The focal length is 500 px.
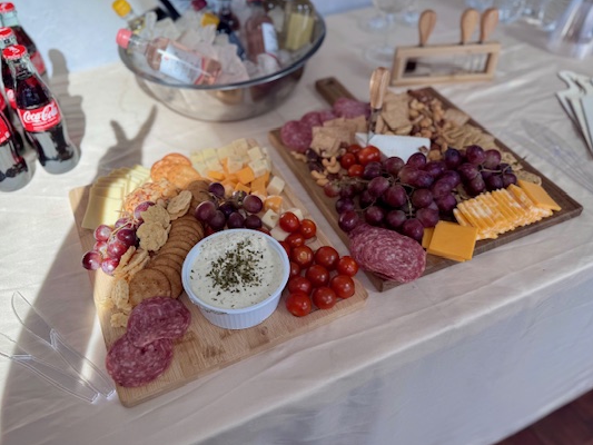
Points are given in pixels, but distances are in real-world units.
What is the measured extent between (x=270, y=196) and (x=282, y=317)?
0.27 metres

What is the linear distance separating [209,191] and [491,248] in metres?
0.53

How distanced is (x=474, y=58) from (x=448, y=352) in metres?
0.93

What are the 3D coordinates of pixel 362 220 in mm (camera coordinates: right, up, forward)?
(121, 3, 929)

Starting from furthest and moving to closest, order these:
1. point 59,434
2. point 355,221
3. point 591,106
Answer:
1. point 591,106
2. point 355,221
3. point 59,434

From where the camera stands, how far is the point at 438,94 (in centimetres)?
127

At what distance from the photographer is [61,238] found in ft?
3.12

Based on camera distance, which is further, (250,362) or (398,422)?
(398,422)

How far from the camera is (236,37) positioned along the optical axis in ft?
3.99

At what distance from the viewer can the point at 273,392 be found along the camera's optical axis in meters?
0.72

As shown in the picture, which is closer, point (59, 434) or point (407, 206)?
point (59, 434)

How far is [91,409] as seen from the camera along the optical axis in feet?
2.30

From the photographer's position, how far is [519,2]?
5.50 feet

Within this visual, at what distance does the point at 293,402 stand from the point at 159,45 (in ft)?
2.59

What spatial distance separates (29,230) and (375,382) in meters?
0.71

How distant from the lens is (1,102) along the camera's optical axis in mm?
1030

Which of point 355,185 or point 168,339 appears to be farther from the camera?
point 355,185

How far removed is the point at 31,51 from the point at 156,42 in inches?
11.6

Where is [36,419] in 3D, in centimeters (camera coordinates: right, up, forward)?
(-36, -28, 69)

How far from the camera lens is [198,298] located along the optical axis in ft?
2.43

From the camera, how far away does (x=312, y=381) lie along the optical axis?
738 mm

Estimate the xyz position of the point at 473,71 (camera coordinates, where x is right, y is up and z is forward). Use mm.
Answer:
(484, 414, 1381)

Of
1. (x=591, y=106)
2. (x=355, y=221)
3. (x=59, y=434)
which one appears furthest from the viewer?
(x=591, y=106)
